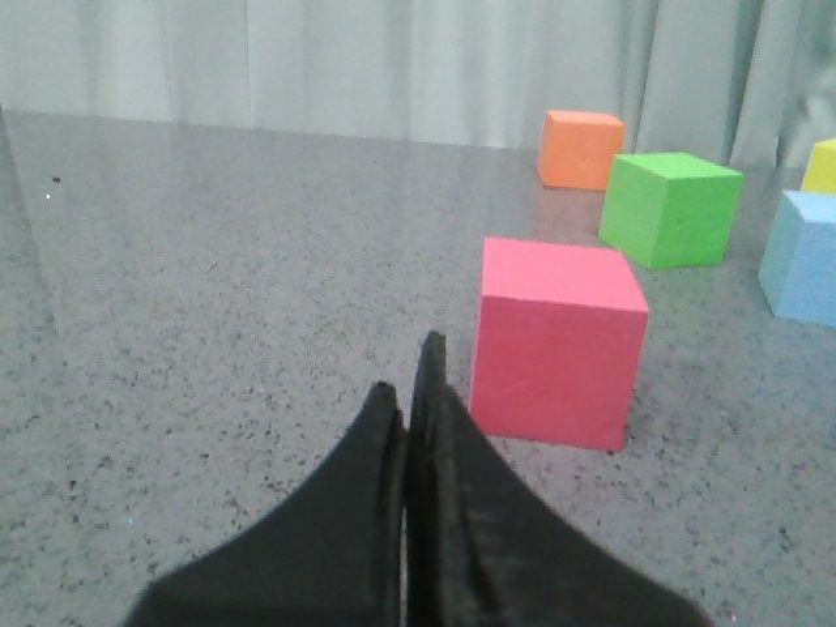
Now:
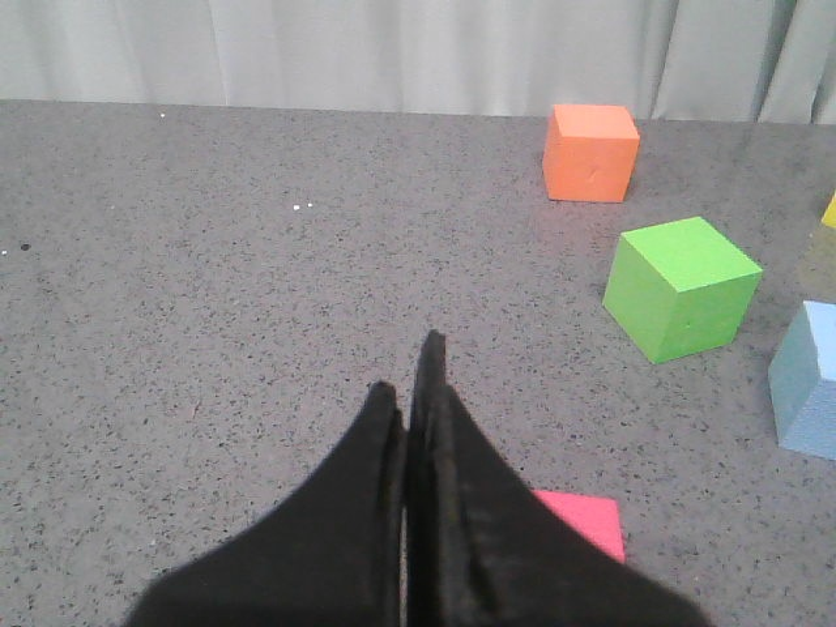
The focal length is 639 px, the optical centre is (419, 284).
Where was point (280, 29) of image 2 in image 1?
[307, 58]
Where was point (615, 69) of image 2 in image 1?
[600, 108]
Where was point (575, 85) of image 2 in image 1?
hidden
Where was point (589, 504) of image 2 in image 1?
[596, 252]
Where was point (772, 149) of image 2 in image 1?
[744, 176]
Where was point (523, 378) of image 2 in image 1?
hidden
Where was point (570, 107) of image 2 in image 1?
[562, 112]
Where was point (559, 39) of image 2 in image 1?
[551, 78]
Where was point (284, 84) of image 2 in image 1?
[305, 109]
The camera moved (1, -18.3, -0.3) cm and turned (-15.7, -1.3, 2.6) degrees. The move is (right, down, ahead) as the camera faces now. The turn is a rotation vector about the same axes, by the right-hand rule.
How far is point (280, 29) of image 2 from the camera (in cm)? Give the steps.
Match in image 1: (307, 58)
Lens distortion: small
Without the rotation = (307, 58) rotated by (15.7, 1.3, -2.6) degrees = (290, -158)
Parallax in y = -158 - 29 = -187 px
Pixels from centre = -158 - 284 = -442 px
Depth = (focal length · move down - pixels from centre · move ahead) / parallax = (639 · (-18.3) - (-442) · (-0.3)) / (-187) = (-11693.7 - 132.6) / (-187) = -11826.3 / (-187) = 63.2 cm
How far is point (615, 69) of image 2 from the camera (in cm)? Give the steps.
Match in image 1: (600, 108)
Lens distortion: small
Without the rotation = (600, 108) rotated by (15.7, 1.3, -2.6) degrees = (627, -114)
Parallax in y = -114 - 69 = -183 px
Pixels from centre = -114 - 284 = -398 px
Depth = (focal length · move down - pixels from centre · move ahead) / parallax = (639 · (-18.3) - (-398) · (-0.3)) / (-183) = (-11693.7 - 119.4) / (-183) = -11813.1 / (-183) = 64.6 cm
